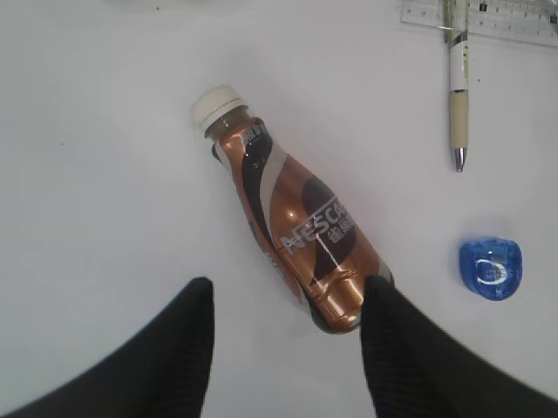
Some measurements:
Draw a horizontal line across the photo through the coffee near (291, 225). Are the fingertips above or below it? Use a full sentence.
In the photo, the fingertips are below the coffee near (291, 225).
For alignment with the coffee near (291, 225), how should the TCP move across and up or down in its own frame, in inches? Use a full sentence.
The in-plane displacement from the gripper axis to the coffee near (291, 225) amounts to 0.1 inches right and 1.2 inches down.
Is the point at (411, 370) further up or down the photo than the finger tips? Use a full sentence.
In the photo, the point at (411, 370) appears further down.
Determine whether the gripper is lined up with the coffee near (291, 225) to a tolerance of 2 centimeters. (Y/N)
N.
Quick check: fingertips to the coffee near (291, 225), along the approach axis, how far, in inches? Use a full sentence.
The forward distance from the fingertips along the gripper's pointing direction to the coffee near (291, 225) is 4.7 inches.
